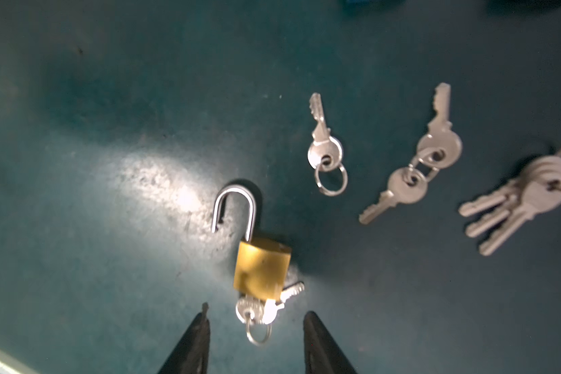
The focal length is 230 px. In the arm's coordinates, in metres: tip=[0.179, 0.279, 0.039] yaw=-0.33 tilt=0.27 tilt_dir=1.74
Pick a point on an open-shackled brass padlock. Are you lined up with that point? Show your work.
Open-shackled brass padlock: at (263, 255)
Spot straight below the gripper: (258, 302)
Error right in the image ≈ 0.003 m
Error up in the image ≈ 0.023 m
Image right, in the arm's axes = (cos(yaw), sin(yaw)) = (cos(-0.33), sin(-0.33)) = (0.946, -0.324)
Image up, in the arm's axes = (-sin(yaw), cos(yaw)) = (0.324, 0.946)
Move = error right × image right + error up × image up = 0.003 × (0.946, -0.324) + 0.023 × (0.324, 0.946) = (0.010, 0.021) m
Goal = tip + move = (0.179, 0.279) + (0.010, 0.021) = (0.189, 0.300) m
Distance to move = √(0.010² + 0.021²) = 0.023 m
Lined up (within 0.02 m)? 0.023 ≥ 0.02, so no
